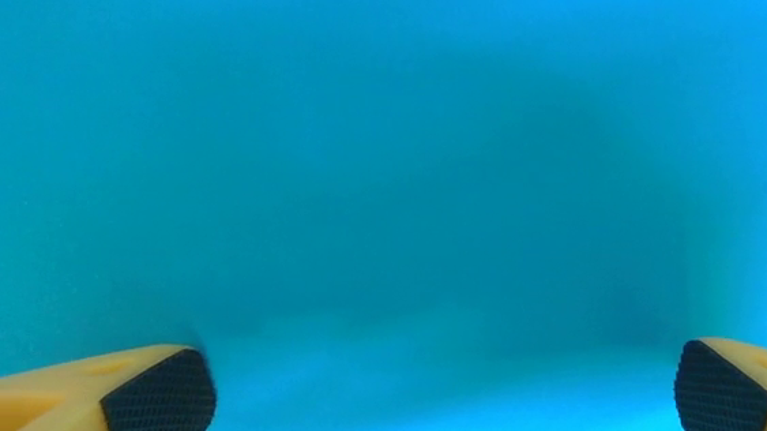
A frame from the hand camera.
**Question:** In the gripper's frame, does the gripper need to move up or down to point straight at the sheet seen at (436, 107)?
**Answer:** up

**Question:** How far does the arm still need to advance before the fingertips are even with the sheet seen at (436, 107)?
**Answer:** approximately 0.8 centimetres

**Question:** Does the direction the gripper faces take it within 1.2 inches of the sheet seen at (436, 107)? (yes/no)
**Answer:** no

